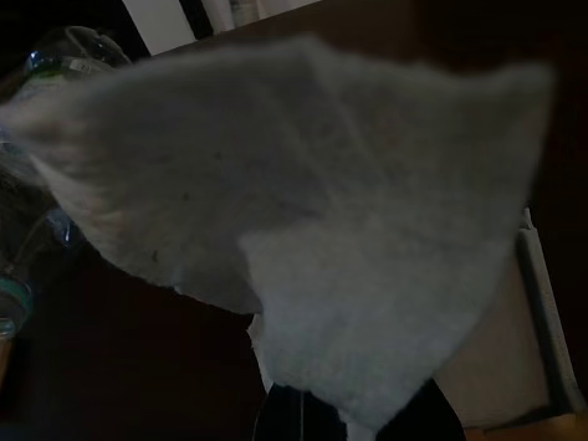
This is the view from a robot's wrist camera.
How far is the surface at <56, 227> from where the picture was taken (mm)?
Approximately 267 millimeters.
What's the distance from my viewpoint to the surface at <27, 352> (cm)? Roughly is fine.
Approximately 23 centimeters.
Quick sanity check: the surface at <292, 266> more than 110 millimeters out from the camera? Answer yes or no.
No.
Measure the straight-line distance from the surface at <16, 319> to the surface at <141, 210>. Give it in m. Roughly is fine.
Approximately 0.21 meters.
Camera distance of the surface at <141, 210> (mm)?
Approximately 64 millimeters.
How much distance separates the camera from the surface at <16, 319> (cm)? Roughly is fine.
Approximately 24 centimeters.
